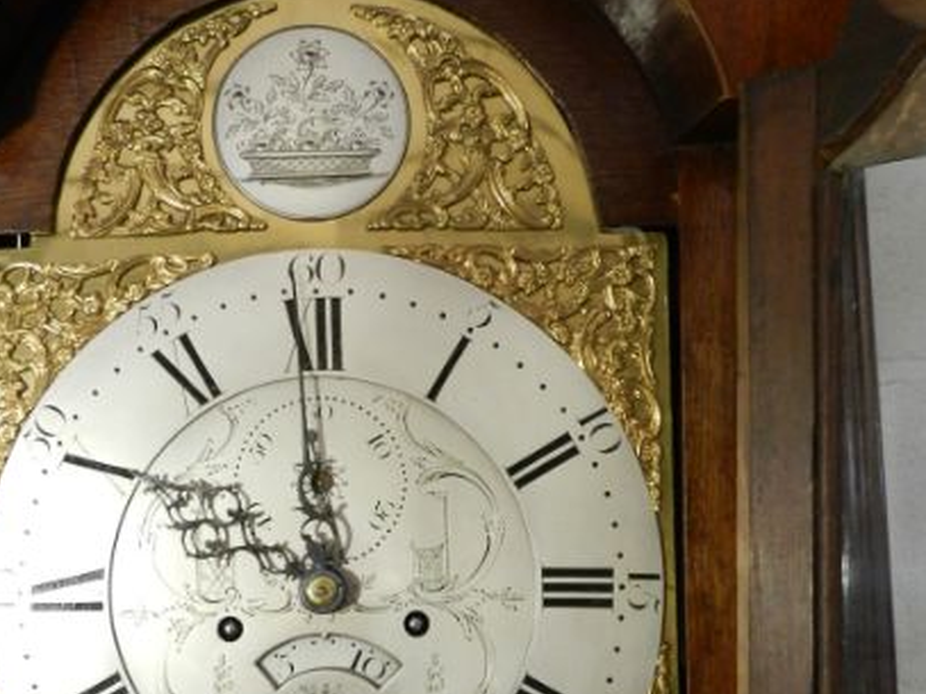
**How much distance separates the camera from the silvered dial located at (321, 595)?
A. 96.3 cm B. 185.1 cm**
A.

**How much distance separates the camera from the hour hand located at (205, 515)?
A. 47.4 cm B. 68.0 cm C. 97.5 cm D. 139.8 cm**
C.

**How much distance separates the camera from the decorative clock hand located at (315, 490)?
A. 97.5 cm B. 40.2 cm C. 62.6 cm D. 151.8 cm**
A.

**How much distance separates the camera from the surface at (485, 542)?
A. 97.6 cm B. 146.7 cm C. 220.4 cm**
A.

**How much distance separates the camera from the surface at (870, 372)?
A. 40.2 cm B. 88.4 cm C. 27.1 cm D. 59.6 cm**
B.

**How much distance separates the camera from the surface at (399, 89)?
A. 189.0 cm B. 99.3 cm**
B.

